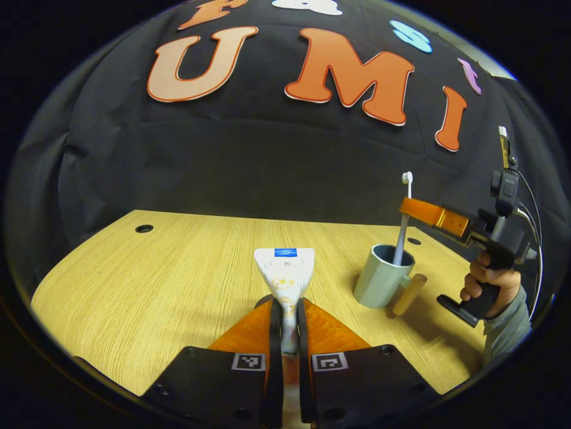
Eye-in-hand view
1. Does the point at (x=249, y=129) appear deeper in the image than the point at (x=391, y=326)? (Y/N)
Y
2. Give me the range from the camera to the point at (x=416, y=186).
620 mm
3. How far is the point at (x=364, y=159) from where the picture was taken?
554 mm
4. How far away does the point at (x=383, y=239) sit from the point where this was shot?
609 mm
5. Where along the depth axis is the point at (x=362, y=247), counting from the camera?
546 mm
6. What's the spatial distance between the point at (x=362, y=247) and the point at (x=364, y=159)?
318 mm
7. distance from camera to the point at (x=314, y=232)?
603 mm
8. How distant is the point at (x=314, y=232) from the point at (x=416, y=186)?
464 mm
